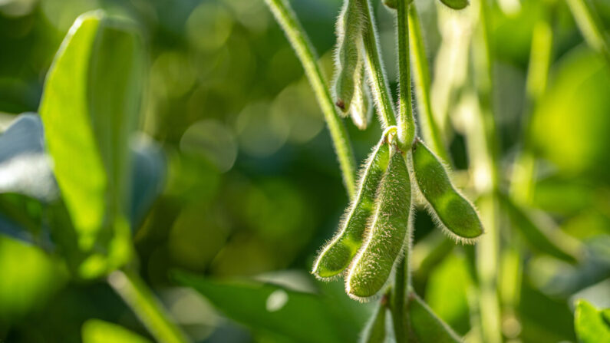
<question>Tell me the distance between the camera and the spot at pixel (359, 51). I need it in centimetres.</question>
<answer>30.5 cm</answer>
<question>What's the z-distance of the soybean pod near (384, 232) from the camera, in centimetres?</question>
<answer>29.1 cm</answer>
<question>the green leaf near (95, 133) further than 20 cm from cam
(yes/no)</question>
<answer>yes</answer>
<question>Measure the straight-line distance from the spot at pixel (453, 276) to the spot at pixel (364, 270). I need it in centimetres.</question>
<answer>15.4 cm</answer>
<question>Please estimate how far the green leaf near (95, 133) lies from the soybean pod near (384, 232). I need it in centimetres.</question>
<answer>17.1 cm</answer>
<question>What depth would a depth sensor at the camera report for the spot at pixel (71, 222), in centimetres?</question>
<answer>42.6 cm</answer>
